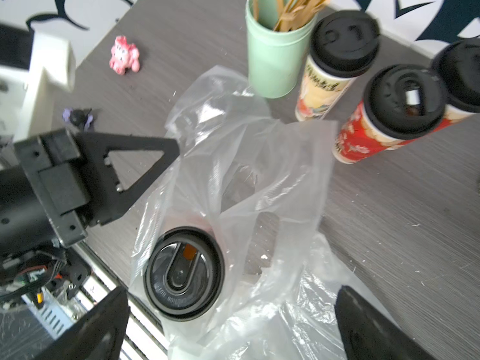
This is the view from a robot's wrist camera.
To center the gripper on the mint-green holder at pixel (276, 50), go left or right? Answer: Right.
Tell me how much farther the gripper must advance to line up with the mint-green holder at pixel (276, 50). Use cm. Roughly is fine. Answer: Roughly 32 cm.
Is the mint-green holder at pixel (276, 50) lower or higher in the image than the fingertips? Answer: Higher.
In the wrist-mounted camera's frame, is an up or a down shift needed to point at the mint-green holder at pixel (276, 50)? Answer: Up.
